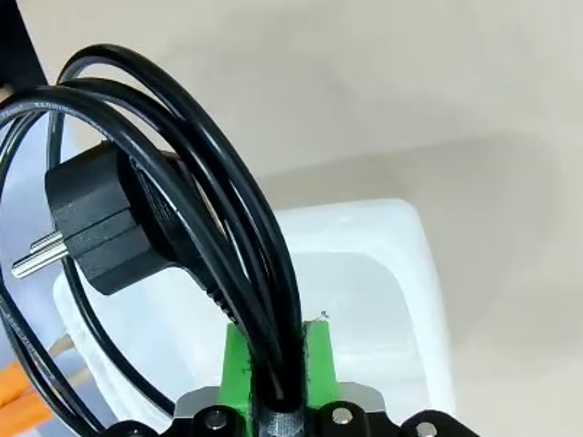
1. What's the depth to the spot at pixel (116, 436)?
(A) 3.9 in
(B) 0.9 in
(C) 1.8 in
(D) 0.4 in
A
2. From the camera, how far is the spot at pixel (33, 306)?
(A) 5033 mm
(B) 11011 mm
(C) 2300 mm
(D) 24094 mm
C
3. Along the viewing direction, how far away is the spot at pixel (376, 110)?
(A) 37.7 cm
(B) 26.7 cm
A
